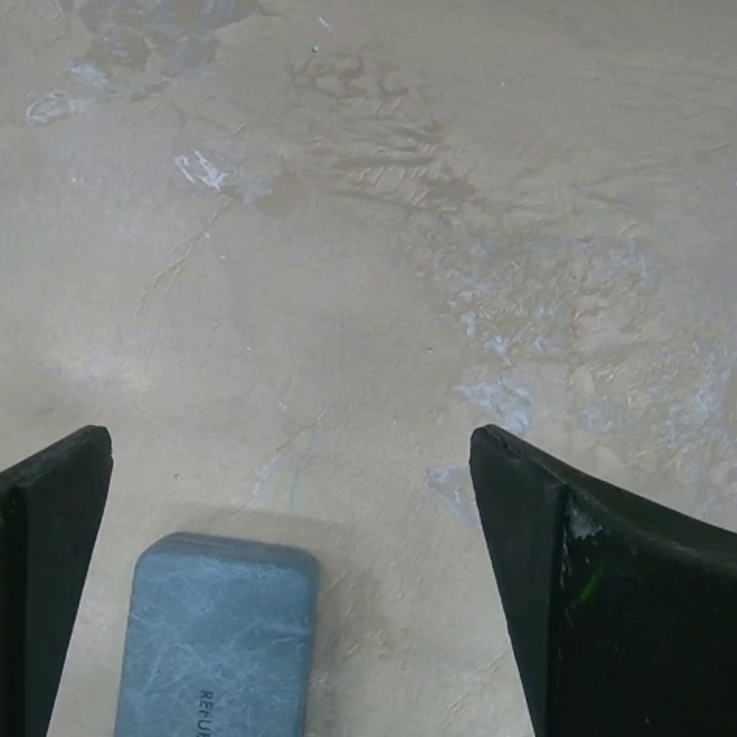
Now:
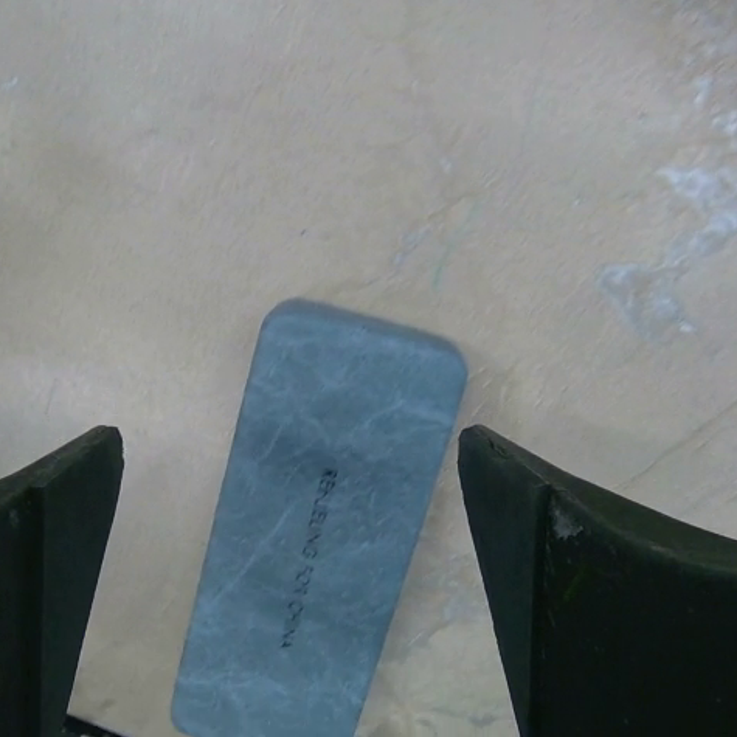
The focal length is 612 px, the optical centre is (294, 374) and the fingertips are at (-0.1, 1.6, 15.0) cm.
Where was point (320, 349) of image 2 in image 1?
[184, 582]
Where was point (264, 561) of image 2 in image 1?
out of view
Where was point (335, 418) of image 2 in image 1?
[204, 641]
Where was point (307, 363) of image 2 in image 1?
[175, 595]
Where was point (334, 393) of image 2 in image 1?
[200, 619]
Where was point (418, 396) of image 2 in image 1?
[271, 612]
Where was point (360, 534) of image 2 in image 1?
out of view
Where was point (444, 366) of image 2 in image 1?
[289, 582]
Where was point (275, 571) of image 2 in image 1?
out of view
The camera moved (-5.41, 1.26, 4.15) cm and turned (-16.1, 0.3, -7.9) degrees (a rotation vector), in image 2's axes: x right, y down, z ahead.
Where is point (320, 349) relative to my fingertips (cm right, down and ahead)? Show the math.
Match in image 1: (184, 582)
Lens distortion: small
Without the rotation = (184, 582) rotated by (16.1, -0.3, 7.9) degrees = (171, 387)
Parallax in x = 171 − 320 = -149 px
Pixels from centre = 171 − 294 = -123 px
Depth = (focal length × move right − pixels from centre × move ahead) ÷ parallax = (612 × (-5.41) − (-123) × 4.15) ÷ (-149) = (-3310.92 − (-510.45)) ÷ (-149) = -2800.47 ÷ (-149) = 18.8 cm
Right of the camera = (x − centre x) × depth ÷ focal length = (320 − 294) × 18.8 ÷ 612 = 0.8 cm
Down from the camera = (y − centre y) × depth ÷ focal length = (349 − 374) × 18.8 ÷ 612 = -0.8 cm
From the fingertips = (right, down, depth) − fingertips = (0.8, -0.8, 18.8) − (-0.1, 1.6, 15.0) = (0.9, -2.4, 3.8) cm
Between the fingers? no
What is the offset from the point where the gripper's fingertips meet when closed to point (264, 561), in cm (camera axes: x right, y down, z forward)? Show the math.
Match in image 1: out of view, so can't triangulate
Depth ≈ 20.1 cm
Right of the camera = (x − centre x) × depth ÷ focal length = (264 − 294) × 20.1 ÷ 612 = -1.0 cm
Down from the camera = (y − centre y) × depth ÷ focal length = (561 − 374) × 20.1 ÷ 612 = 6.1 cm
From the fingertips = (right, down, depth) − fingertips = (-1.0, 6.1, 20.1) − (-0.1, 1.6, 15.0) = (-0.9, 4.5, 5.1) cm
Between the fingers? no
